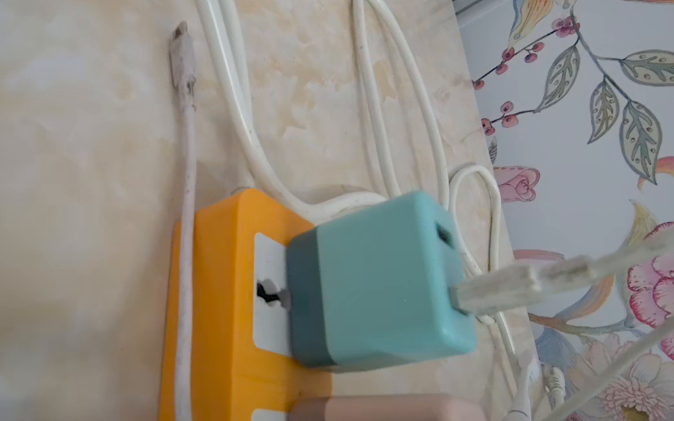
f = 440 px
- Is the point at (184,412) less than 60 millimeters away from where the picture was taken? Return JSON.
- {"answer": false}
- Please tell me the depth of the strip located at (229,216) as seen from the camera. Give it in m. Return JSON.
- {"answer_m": 0.134}
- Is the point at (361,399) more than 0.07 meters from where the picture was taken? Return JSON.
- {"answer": true}
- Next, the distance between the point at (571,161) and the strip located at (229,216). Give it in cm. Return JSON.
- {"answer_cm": 60.1}
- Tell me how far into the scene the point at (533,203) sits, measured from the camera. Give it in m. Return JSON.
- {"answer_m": 0.661}
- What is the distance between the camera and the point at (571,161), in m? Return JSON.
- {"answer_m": 0.649}
